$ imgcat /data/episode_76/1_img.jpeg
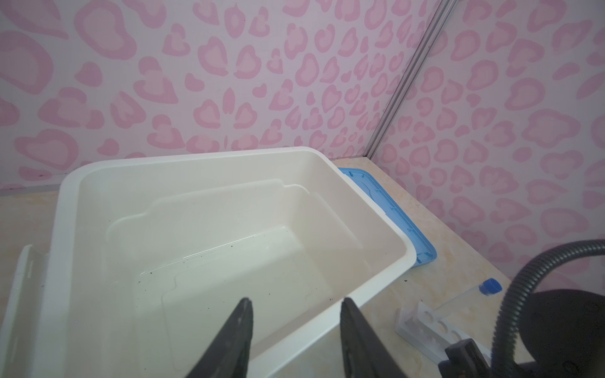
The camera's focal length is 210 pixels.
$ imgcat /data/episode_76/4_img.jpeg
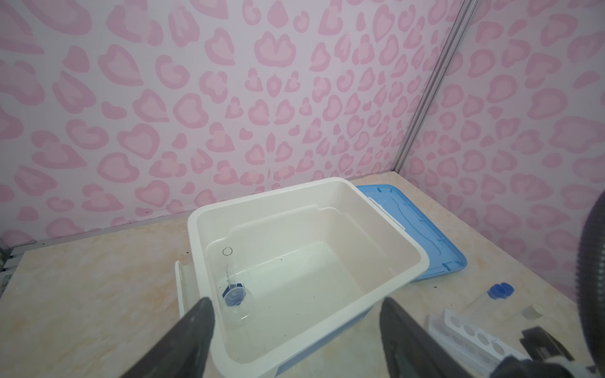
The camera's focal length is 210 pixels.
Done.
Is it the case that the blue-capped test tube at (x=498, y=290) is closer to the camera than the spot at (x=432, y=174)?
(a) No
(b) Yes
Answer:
b
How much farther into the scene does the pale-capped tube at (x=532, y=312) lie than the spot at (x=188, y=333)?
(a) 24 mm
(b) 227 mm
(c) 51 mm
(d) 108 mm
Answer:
b
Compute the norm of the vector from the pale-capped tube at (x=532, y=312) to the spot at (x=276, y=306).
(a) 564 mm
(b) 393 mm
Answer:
b
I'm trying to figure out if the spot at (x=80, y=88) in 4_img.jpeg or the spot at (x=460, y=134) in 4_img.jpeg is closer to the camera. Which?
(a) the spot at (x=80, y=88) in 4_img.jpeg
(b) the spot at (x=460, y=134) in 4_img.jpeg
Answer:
a
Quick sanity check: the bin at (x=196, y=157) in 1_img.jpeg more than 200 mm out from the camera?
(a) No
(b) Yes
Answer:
b
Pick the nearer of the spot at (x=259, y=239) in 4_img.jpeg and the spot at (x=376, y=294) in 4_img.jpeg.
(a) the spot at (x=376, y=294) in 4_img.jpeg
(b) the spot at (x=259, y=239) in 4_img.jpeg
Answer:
a
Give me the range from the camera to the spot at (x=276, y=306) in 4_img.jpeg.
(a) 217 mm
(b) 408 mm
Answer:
b
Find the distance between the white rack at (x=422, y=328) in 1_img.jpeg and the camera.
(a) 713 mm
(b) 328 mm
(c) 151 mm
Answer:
b
